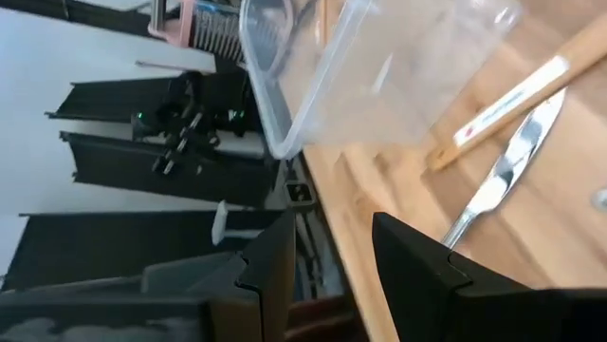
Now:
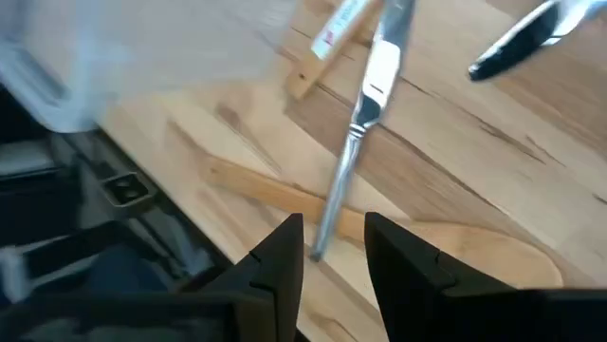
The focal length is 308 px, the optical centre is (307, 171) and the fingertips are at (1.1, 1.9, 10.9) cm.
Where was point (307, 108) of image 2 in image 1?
[438, 179]
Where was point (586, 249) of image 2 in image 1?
out of view
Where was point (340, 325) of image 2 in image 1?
out of view
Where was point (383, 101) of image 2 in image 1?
[502, 194]
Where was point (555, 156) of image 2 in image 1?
out of view
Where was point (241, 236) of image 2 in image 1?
[363, 268]
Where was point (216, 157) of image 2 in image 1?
[364, 192]
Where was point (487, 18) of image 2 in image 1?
out of view
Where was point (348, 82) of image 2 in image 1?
[476, 170]
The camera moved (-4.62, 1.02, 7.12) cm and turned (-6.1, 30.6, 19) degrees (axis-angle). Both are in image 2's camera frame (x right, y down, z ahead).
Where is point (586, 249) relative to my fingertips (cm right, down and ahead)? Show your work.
In image 1: out of view, so can't triangulate
Depth ≈ 17.3 cm
Right of the camera ≈ 15.9 cm
Down from the camera ≈ 4.4 cm
From the fingertips = (right, down, depth) - fingertips = (15.9, 4.4, 17.3) - (1.1, 1.9, 10.9) = (14.8, 2.5, 6.4) cm
If I closed now, would that point be between the fingertips? no
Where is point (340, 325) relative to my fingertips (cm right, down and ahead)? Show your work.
In image 1: out of view, so can't triangulate
Depth ≈ 28.7 cm
Right of the camera = (x - centre x) · depth / focal length = (340 - 307) · 28.7 / 308 = 3.1 cm
Down from the camera = (y - centre y) · depth / focal length = (325 - 171) · 28.7 / 308 = 14.4 cm
From the fingertips = (right, down, depth) - fingertips = (3.1, 14.4, 28.7) - (1.1, 1.9, 10.9) = (2.0, 12.5, 17.8) cm
If I closed now, would that point be between the fingertips? no
